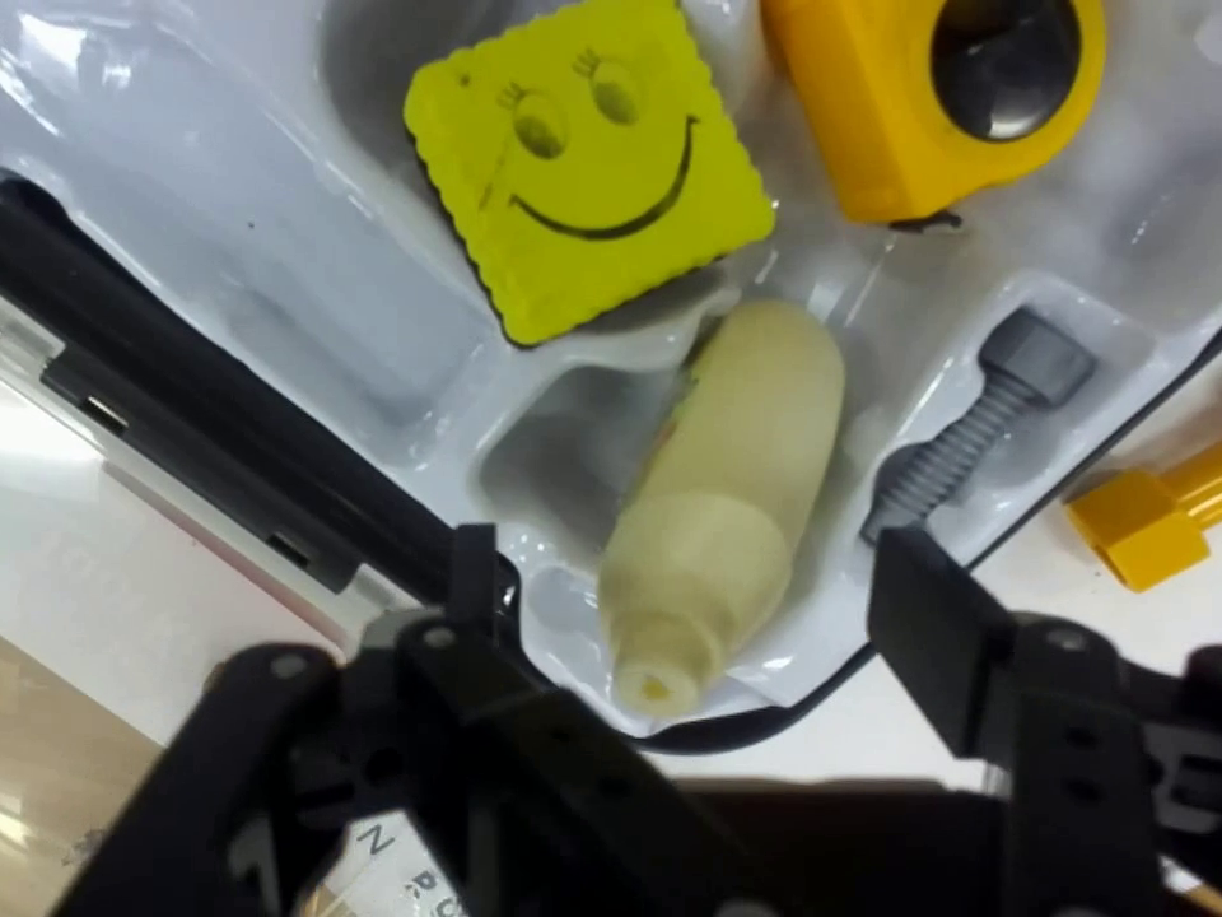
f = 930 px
Q: Someone directly behind the camera, looking where it looks, wants to face the case at 166,182. Should they turn right or left?
A: Left.
Q: If x were measured rightward from the left edge, which of the case at 166,182 and the image centre would have the higher x, the object or the centre?
A: The centre.
